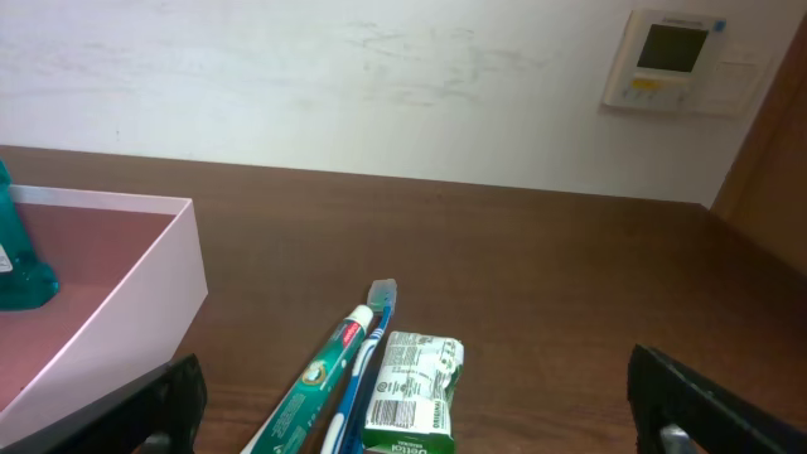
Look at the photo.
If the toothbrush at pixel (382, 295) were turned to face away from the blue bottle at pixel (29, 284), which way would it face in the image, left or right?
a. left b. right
b.

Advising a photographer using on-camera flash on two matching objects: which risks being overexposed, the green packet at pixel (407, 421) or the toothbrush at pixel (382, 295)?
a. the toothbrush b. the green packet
b.

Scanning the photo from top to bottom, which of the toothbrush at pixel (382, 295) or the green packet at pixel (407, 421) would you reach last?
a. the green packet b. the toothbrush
a.

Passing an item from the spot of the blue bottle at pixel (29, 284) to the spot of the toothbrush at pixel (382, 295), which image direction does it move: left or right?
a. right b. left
a.

